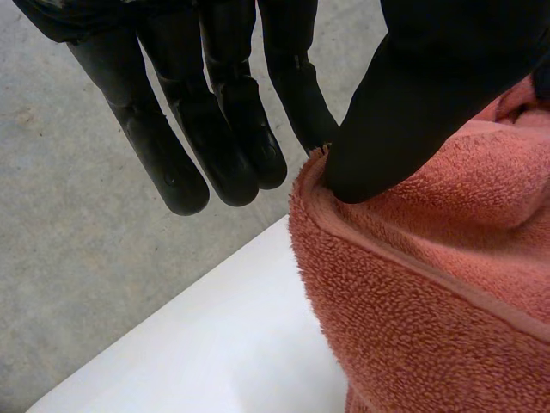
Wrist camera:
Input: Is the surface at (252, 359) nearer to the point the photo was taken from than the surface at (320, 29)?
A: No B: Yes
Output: B
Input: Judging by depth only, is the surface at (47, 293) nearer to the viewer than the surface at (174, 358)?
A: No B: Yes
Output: A
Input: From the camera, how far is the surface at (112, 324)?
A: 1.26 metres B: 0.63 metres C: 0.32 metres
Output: B
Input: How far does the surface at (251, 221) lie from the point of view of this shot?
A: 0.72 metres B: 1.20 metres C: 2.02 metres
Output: A
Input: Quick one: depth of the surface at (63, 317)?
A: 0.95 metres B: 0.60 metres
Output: B
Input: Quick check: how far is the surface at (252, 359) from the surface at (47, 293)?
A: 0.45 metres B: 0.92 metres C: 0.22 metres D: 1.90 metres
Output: A
